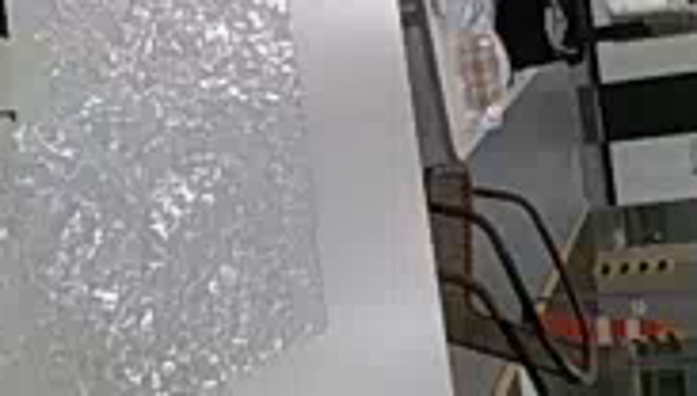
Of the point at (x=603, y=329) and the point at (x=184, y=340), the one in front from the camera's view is the point at (x=184, y=340).
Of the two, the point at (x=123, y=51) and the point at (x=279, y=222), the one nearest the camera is the point at (x=123, y=51).
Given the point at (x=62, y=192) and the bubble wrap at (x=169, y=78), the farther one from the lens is the bubble wrap at (x=169, y=78).
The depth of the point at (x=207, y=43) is 14.9 inches.
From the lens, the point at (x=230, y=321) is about 14.9 inches away.
